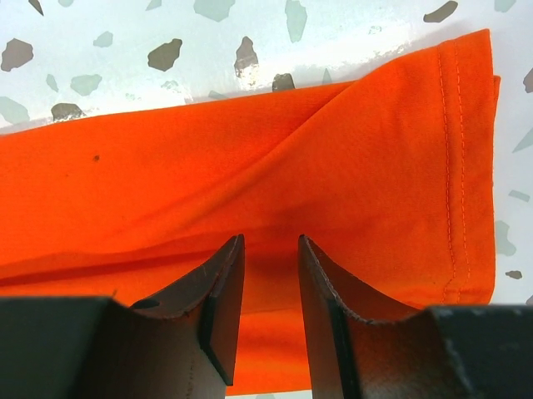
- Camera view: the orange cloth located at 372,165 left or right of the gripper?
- Right.
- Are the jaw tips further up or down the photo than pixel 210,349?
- Up.
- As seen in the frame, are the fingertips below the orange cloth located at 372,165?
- Yes.
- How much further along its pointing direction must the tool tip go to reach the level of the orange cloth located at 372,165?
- 3.3 cm.
